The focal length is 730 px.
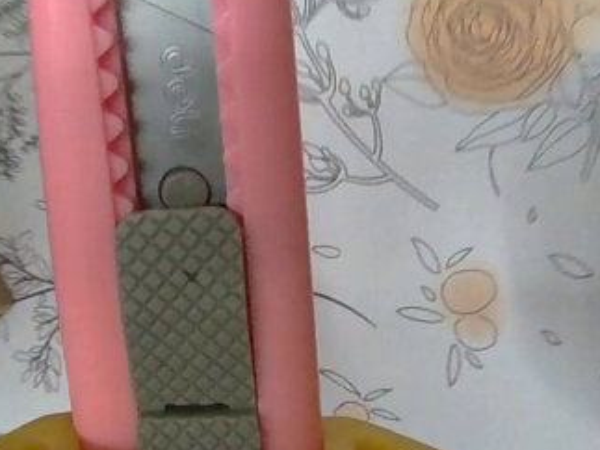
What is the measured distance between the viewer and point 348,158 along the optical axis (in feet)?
0.617

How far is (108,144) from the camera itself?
0.238ft

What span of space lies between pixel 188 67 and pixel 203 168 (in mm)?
10

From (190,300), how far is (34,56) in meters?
0.030

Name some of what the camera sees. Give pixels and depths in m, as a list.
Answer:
- pink utility knife (173, 108): 0.074 m

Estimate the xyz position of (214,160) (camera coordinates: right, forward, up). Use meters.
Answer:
(-0.009, 0.075, 0.007)

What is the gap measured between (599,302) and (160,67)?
0.145 metres

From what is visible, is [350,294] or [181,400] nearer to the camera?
[181,400]

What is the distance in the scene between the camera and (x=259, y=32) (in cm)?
7.0

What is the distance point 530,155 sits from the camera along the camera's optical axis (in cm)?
18.6

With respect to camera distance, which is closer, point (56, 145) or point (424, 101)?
point (56, 145)

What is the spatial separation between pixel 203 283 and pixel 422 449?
0.108ft

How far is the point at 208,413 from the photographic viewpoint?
7.8 centimetres

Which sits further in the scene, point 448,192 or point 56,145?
point 448,192

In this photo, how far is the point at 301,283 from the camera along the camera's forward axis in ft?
0.253

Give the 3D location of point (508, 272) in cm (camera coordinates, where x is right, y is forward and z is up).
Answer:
(5.0, 18.7, -1.1)

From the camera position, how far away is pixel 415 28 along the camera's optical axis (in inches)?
7.34

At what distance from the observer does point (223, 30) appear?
0.071 meters
